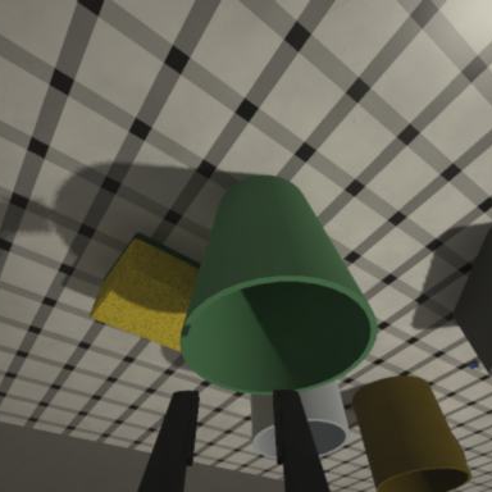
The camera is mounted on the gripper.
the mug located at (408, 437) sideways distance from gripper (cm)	right: 15.9
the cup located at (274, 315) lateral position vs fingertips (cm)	right: 2.1
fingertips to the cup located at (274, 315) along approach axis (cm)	7.9
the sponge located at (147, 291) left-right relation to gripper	left
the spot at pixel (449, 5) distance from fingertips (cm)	20.1
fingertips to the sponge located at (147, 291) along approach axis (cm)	9.7
